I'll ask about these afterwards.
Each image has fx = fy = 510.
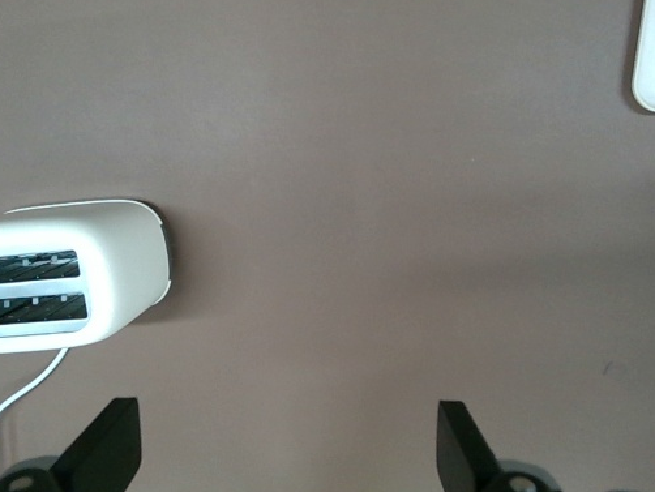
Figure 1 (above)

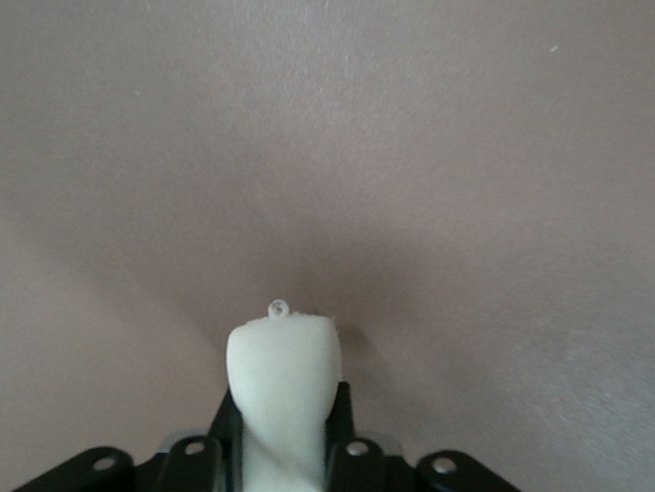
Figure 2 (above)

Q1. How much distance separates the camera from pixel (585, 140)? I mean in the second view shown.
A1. About 15.7cm.

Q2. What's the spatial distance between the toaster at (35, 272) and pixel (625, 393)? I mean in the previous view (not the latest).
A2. About 70.8cm.

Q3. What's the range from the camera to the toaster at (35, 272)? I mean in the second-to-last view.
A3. About 51.5cm.

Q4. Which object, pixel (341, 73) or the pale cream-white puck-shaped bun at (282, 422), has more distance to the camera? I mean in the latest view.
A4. Pixel (341, 73).

